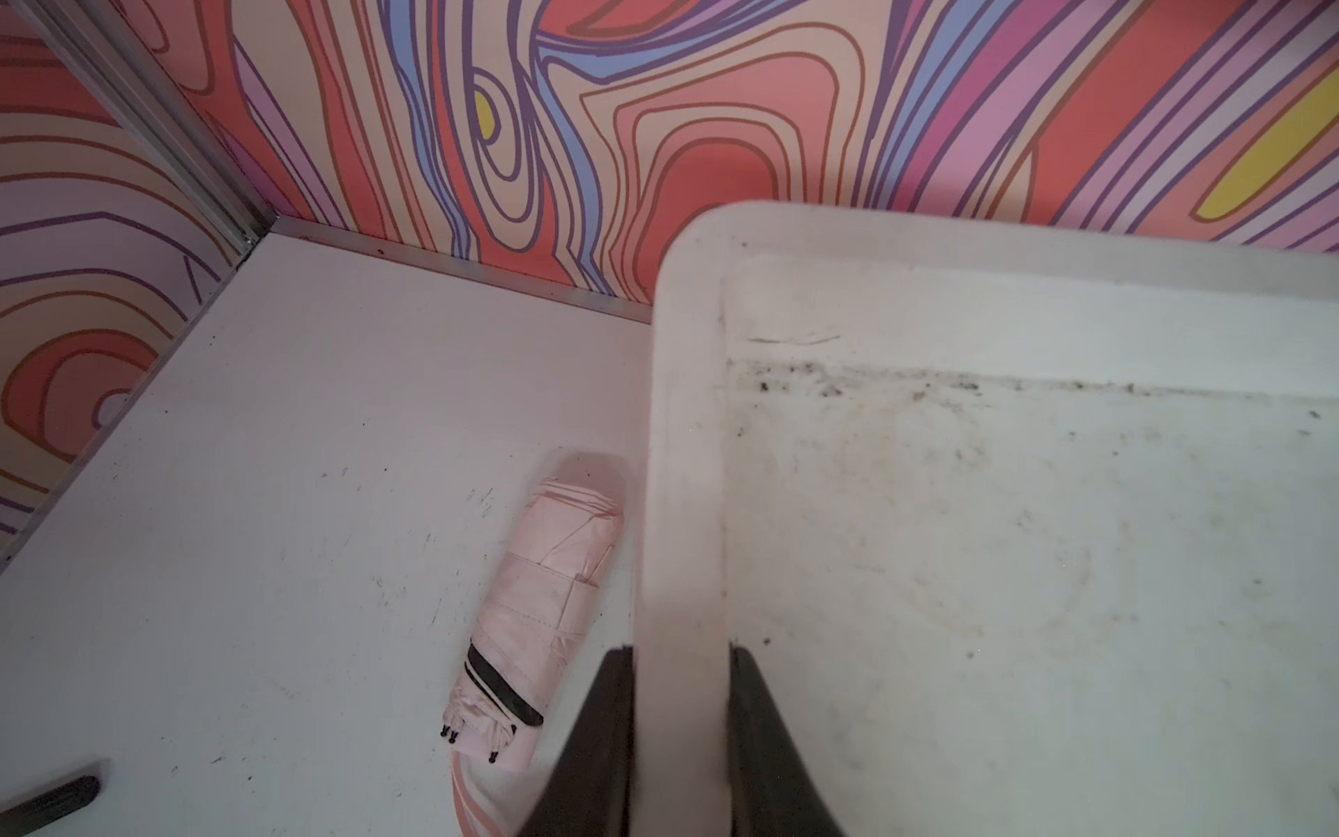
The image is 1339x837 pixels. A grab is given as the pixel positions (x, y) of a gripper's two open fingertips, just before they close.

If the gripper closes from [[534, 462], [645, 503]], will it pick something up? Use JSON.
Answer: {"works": false, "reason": "slips"}

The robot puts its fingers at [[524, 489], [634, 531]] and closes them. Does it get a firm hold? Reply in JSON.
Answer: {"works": false, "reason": "off_balance"}

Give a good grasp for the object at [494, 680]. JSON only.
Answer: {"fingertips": [[481, 589], [603, 638]]}

